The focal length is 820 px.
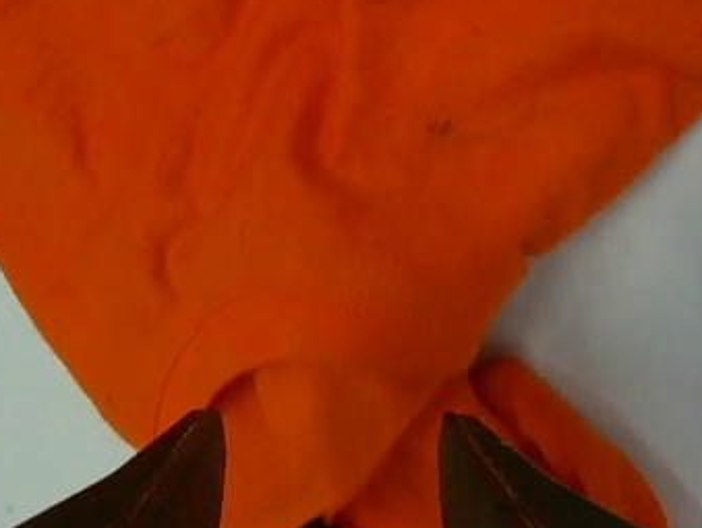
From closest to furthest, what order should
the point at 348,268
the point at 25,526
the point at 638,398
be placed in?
1. the point at 25,526
2. the point at 348,268
3. the point at 638,398

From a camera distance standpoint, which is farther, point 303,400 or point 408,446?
point 408,446

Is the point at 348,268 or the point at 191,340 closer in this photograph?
the point at 348,268

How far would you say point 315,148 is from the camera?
0.190 m

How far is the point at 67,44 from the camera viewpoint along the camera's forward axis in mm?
212

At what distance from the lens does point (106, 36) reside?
8.24 inches

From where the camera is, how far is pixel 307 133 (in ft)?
0.624

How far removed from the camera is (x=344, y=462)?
0.201m

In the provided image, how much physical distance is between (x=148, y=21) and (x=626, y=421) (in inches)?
6.20

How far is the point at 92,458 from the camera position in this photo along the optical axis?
0.287m

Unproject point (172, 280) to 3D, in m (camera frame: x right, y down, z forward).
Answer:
(-0.046, 0.004, 0.210)

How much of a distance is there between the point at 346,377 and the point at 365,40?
7.6 centimetres

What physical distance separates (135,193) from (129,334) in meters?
0.039

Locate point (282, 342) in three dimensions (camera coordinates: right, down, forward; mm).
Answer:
(-16, 18, 189)

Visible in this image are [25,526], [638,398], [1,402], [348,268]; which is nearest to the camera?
[25,526]

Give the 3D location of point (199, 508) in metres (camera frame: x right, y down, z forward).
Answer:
(-0.024, 0.038, 0.124)

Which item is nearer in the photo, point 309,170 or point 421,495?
point 309,170

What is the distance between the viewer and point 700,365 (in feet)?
0.649

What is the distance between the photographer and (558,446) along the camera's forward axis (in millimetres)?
203

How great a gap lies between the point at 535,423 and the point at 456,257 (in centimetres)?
5.2

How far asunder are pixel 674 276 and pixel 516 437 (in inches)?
2.16

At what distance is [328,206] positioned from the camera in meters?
0.186
